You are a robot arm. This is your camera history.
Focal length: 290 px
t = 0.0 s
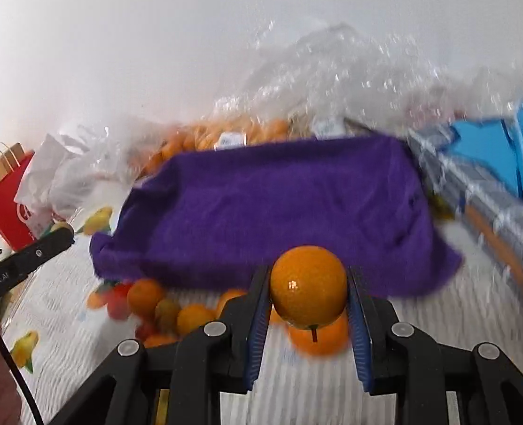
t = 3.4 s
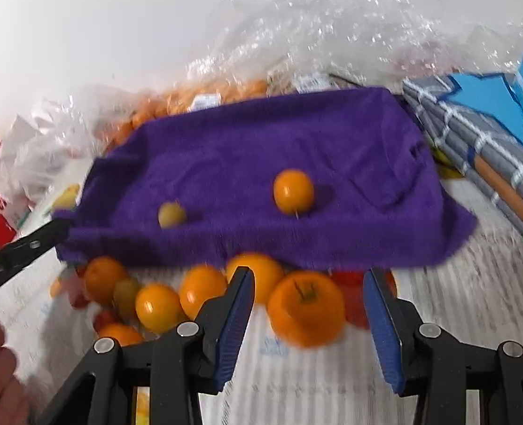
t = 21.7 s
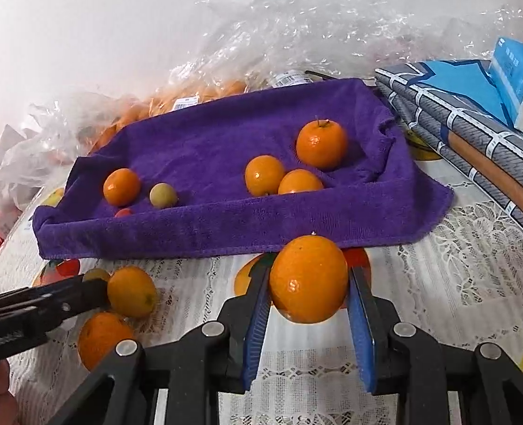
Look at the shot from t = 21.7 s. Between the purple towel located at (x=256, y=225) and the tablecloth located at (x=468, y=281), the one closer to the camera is the tablecloth.
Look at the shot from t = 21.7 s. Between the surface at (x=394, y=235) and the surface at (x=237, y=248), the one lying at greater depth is the surface at (x=237, y=248).
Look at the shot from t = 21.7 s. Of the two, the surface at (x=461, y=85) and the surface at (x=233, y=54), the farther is the surface at (x=233, y=54).
